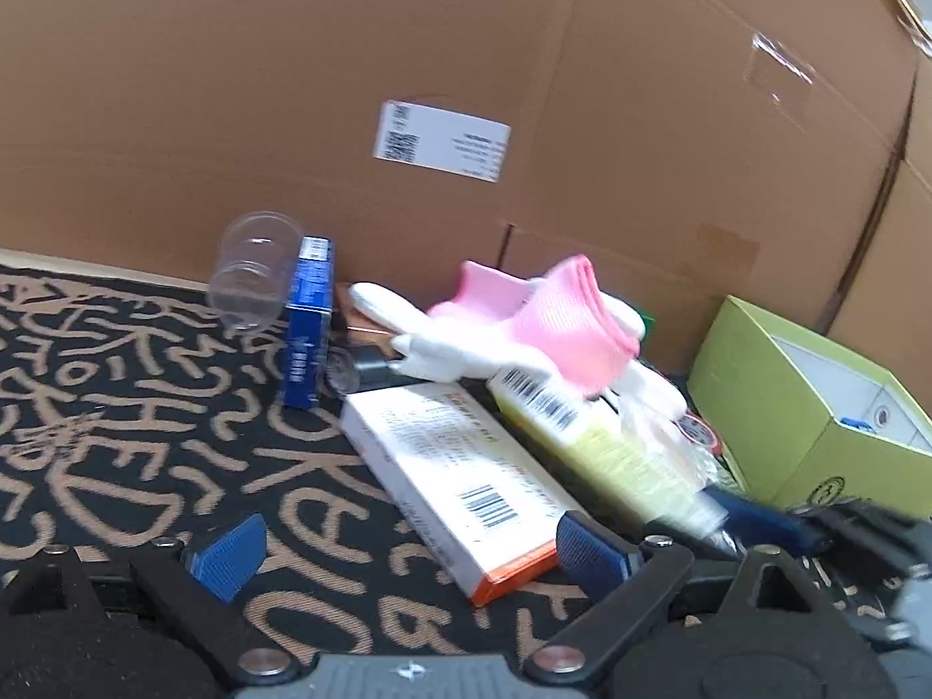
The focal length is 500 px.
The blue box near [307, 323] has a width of 2.0 centimeters.
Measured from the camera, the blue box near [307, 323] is 22.6 centimeters away.
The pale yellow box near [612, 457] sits 20.1 centimeters from the camera.
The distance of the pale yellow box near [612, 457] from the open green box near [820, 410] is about 16.2 centimeters.
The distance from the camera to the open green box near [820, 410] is 22.6 centimeters.
